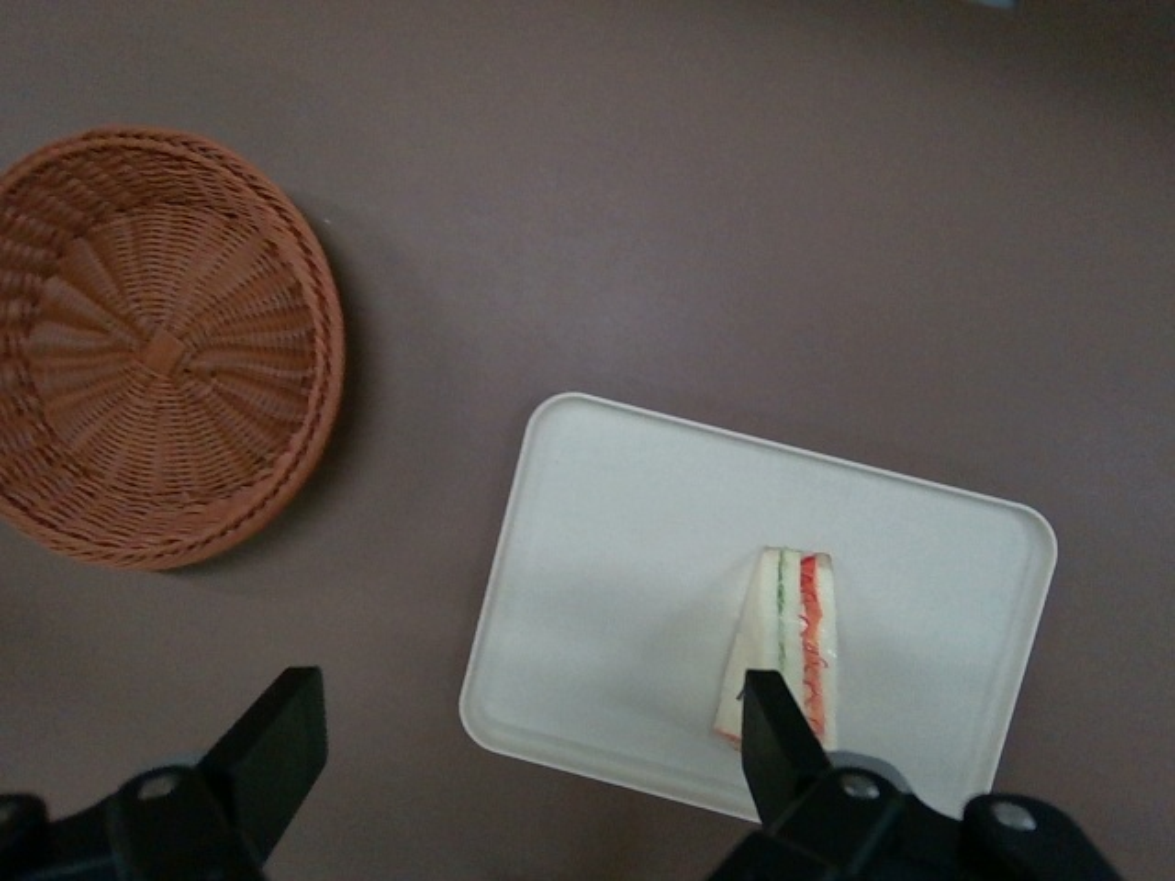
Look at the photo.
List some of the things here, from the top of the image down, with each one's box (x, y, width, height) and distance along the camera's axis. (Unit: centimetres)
1. brown wicker basket: [0, 128, 343, 441], 50.4 cm
2. white rectangular tray: [461, 395, 595, 424], 50.9 cm
3. sandwich: [714, 547, 123, 202], 46.1 cm

